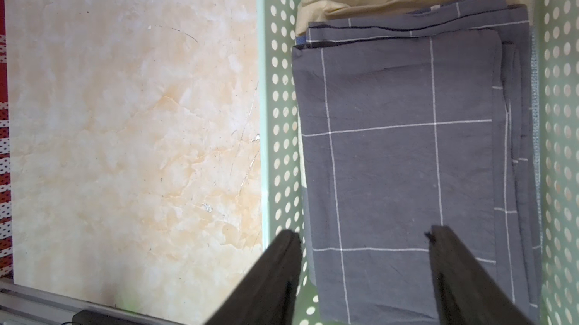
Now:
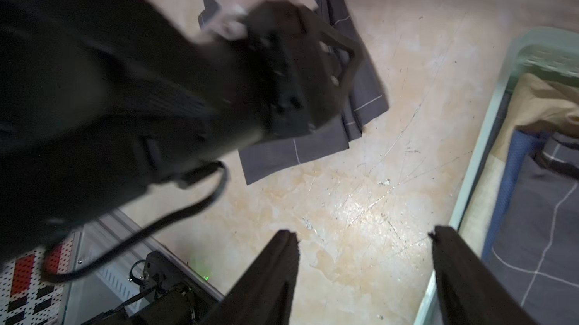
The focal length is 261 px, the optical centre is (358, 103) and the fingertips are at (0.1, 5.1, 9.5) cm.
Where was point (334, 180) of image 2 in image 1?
[217, 157]
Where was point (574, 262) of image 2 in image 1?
[350, 112]
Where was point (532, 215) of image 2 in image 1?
[306, 88]
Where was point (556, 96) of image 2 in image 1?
[316, 0]
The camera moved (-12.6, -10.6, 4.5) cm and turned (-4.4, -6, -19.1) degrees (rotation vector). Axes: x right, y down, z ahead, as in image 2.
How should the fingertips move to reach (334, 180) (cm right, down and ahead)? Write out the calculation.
Same point in image 1: (217, 157)
Lens distortion: small
With the camera's turn undone = (217, 157) rotated by (4.4, 6, 19.1) degrees = (245, 93)
Disparity in x = 245 - 334 = -89 px
Pixels from centre = 245 - 358 = -113 px
Depth = (focal length * move right - pixels from centre * move ahead) / disparity = (261 * (-12.6) - (-113) * 4.5) / (-89) = (-3288.6 - (-508.5)) / (-89) = -2780.1 / (-89) = 31.2 cm
Right of the camera: about -2.9 cm
Down from the camera: about 8.7 cm
Offset = (right, down, depth) - fingertips = (-2.9, 8.7, 31.2) - (0.1, 5.1, 9.5) = (-3.0, 3.6, 21.7) cm
Is that point where the fingertips would close? no
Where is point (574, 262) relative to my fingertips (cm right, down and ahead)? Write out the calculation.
Same point in image 1: (350, 112)
Lens distortion: small
With the camera's turn undone = (350, 112) rotated by (4.4, 6, 19.1) degrees = (378, 94)
Disparity in x = 378 - 574 = -196 px
Pixels from centre = 378 - 358 = 20 px
Depth = (focal length * move right - pixels from centre * move ahead) / disparity = (261 * (-12.6) - 20 * 4.5) / (-196) = (-3288.6 - 90) / (-196) = -3378.6 / (-196) = 17.2 cm
Right of the camera: about 14.3 cm
Down from the camera: about 9.9 cm
Offset = (right, down, depth) - fingertips = (14.3, 9.9, 17.2) - (0.1, 5.1, 9.5) = (14.2, 4.8, 7.7) cm
Is that point where the fingertips would close? no
